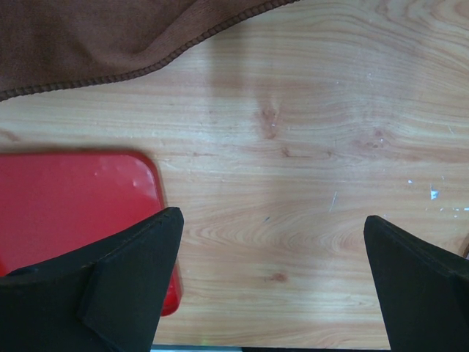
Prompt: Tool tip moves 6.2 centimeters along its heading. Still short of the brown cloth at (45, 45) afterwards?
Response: yes

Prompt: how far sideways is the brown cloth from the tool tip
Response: left 15.6 centimeters

